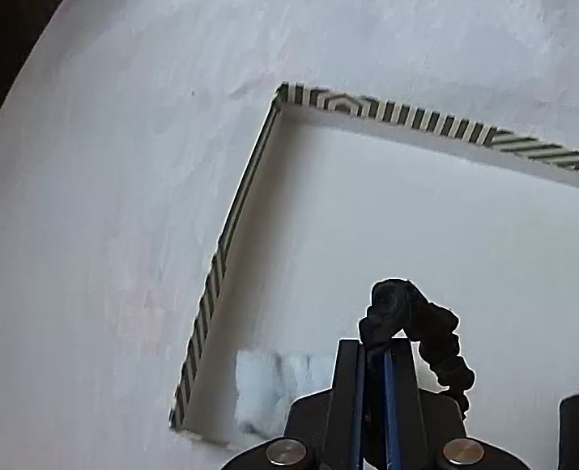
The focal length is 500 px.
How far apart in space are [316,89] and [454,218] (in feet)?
0.410

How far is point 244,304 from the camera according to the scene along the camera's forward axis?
0.926 ft

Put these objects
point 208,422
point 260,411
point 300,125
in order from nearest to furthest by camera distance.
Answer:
point 260,411 → point 208,422 → point 300,125

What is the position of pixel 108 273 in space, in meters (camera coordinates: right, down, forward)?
(-0.113, 0.023, 0.293)

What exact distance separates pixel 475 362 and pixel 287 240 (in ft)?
0.438

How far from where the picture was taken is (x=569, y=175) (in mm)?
319

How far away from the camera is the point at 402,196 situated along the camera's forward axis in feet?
1.050

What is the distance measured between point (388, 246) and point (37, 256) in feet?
0.744

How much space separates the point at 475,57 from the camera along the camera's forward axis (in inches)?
13.69

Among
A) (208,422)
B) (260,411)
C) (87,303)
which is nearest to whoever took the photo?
(260,411)

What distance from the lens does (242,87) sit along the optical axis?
35.9 centimetres

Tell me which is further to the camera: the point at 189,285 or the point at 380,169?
the point at 380,169

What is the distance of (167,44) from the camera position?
1.202 ft

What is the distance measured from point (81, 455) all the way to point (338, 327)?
0.544ft

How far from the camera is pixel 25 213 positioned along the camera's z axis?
31.0 centimetres

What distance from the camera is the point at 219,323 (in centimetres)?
26.9

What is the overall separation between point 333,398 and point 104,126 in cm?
30.8

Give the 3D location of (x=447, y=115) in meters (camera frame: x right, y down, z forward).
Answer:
(0.103, -0.080, 0.310)

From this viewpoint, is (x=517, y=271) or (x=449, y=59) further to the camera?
(x=449, y=59)

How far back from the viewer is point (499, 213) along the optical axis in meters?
0.315

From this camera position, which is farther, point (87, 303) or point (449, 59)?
point (449, 59)

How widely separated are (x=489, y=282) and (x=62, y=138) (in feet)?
1.032

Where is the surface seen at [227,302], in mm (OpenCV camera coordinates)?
(-35, 38, 274)
